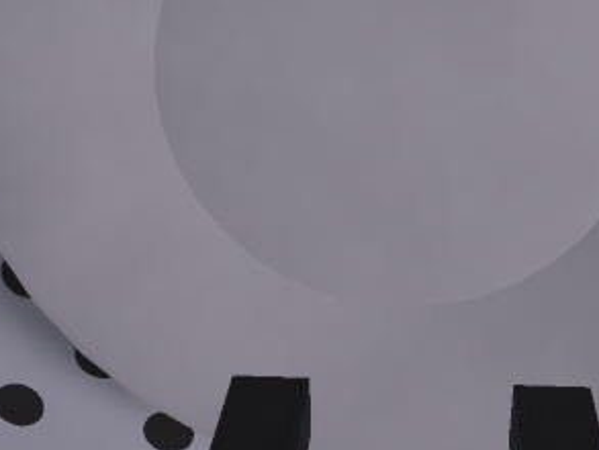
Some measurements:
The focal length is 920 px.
Estimate the camera's range to the plate at (x=403, y=33). (in cm)
25.1
From the camera, how far is pixel (x=593, y=52)? (in cm)
24.6
please estimate depth for pixel (x=7, y=311)
(in cm)
31.4
Estimate depth: pixel (x=569, y=152). (in cm)
26.0
Give the 3D distance separating pixel (x=7, y=311) and the plate at (x=403, y=33). (in cm)
15.7
